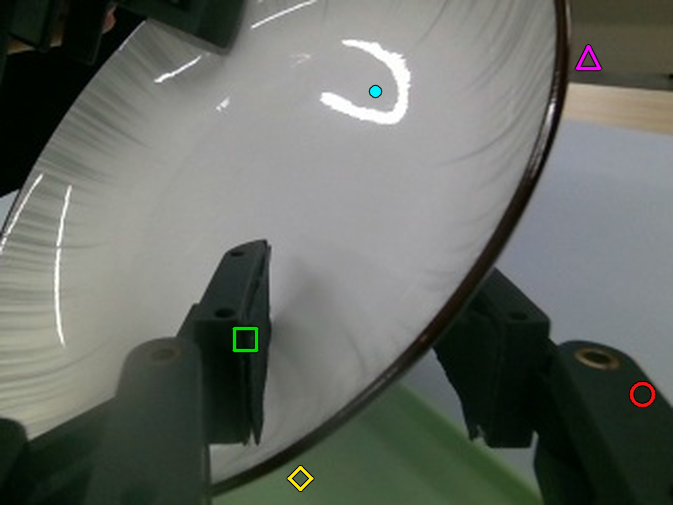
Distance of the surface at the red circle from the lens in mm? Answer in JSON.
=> {"result_mm": 62}
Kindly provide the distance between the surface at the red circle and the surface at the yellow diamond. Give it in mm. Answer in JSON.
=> {"result_mm": 131}
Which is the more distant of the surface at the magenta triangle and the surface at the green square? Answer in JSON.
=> {"result": "surface at the magenta triangle"}
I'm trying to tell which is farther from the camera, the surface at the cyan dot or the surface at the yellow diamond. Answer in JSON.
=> {"result": "surface at the yellow diamond"}
